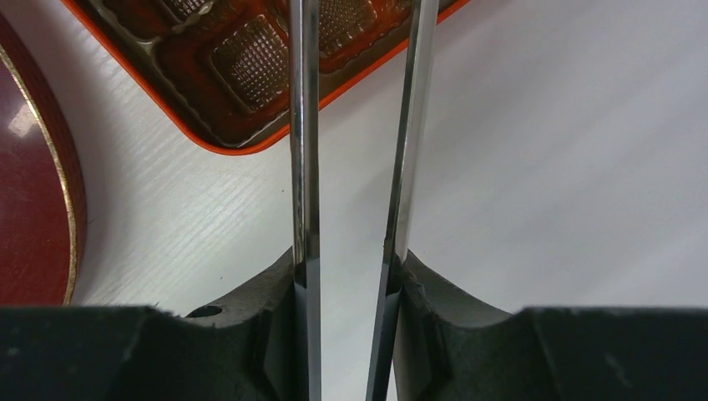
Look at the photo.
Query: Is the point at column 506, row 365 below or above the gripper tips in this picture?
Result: below
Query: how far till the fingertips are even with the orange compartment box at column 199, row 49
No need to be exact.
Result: about 3 in
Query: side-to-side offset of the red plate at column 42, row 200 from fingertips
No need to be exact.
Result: left by 6 in
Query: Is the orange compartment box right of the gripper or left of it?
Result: left
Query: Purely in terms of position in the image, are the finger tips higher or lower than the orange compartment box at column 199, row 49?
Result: lower
